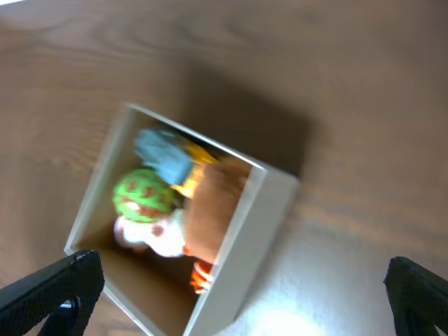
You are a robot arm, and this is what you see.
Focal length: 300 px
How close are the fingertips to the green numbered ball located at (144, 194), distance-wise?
About 25.8 cm
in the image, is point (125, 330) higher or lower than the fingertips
Lower
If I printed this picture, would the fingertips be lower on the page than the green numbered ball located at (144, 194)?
Yes
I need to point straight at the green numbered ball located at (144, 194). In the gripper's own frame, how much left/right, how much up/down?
Left by 10.8 cm, down by 9.3 cm
